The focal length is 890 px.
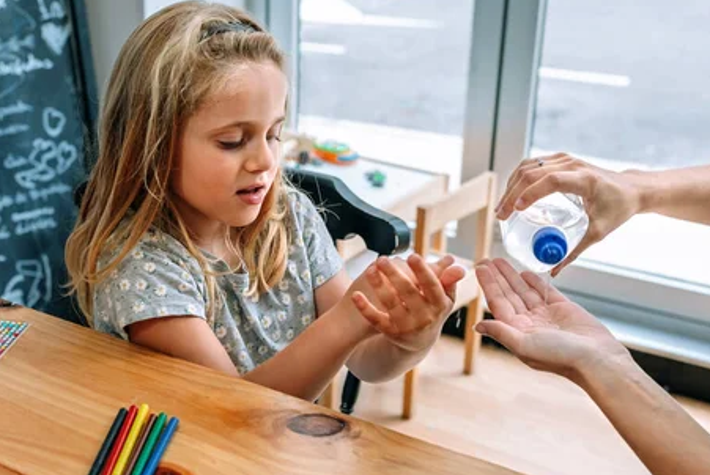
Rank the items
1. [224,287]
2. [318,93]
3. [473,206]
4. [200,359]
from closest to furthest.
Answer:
[200,359] → [224,287] → [473,206] → [318,93]

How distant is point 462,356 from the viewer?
8.86 ft

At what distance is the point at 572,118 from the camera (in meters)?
2.54

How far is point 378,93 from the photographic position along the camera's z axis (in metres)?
2.77

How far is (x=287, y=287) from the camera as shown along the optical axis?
1327 mm

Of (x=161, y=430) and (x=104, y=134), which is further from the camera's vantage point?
(x=104, y=134)

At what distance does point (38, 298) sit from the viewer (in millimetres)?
2435

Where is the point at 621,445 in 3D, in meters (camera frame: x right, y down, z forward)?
(0.67, 0.53, 2.28)

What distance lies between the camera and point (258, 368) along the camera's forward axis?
3.64 feet

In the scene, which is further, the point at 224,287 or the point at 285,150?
the point at 285,150

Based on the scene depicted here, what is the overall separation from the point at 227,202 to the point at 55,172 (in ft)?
4.70

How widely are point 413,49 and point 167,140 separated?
1.61 m

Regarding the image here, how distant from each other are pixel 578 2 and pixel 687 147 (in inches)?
19.1

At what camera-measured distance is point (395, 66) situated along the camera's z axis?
8.89 feet

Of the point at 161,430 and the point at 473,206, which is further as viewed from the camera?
the point at 473,206

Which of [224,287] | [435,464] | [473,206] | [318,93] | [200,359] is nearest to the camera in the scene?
[435,464]

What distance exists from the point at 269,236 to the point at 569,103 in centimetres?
148

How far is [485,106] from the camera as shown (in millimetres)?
2569

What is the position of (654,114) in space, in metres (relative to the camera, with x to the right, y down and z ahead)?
(0.81, -0.33, 2.45)

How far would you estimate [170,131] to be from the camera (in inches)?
46.0

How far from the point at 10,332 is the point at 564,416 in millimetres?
1752

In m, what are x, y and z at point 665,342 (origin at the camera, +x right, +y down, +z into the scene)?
(0.86, 0.29, 2.50)
